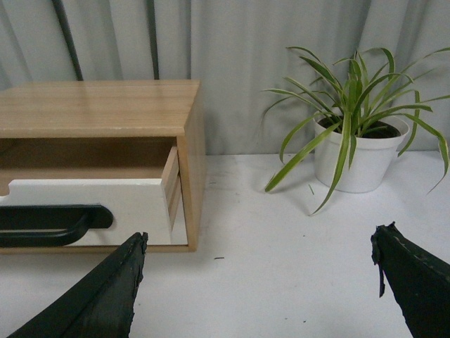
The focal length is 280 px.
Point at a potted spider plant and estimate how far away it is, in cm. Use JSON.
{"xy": [360, 129], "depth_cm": 57.2}
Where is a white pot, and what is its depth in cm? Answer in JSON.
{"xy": [374, 154], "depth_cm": 51.5}
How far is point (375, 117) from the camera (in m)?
0.53
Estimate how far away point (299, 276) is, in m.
0.40
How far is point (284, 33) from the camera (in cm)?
55.7
